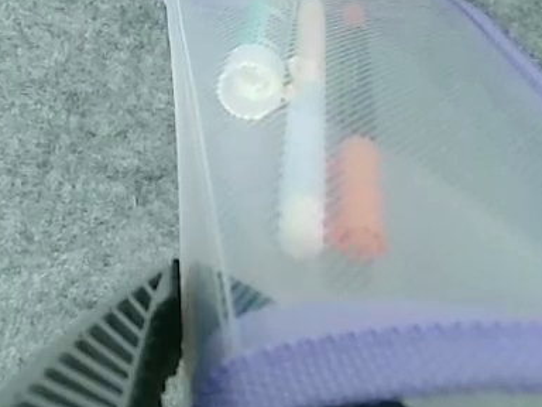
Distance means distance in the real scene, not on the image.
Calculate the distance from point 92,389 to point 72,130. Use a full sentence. Measured in 3D, the distance from point 92,389 to point 72,130 is 6.9 inches.
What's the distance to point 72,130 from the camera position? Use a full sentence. Relative to the camera, point 72,130 sits at a depth of 9.8 inches.
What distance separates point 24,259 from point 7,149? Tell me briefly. Point 24,259 and point 7,149 sit about 1.7 inches from each other.
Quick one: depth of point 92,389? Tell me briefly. Point 92,389 sits 3.7 inches from the camera.
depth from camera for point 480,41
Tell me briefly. Point 480,41 has a depth from the camera of 10.9 inches.
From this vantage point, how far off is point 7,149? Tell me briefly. Point 7,149 is at a depth of 9.7 inches.
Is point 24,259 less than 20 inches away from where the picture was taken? yes
